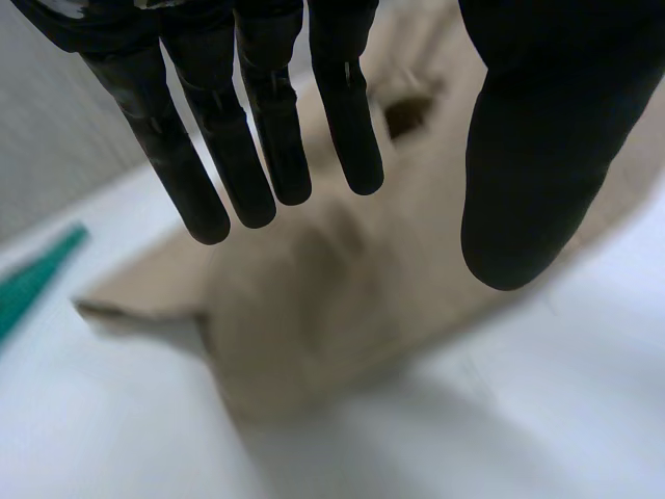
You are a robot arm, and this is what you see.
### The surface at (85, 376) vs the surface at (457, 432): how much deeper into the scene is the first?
Looks like 9.7 cm.

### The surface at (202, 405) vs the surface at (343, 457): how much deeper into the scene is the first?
Looks like 4.1 cm.

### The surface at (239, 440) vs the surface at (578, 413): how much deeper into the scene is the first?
Looks like 3.3 cm.

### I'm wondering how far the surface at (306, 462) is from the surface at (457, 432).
It comes to 6.6 cm.

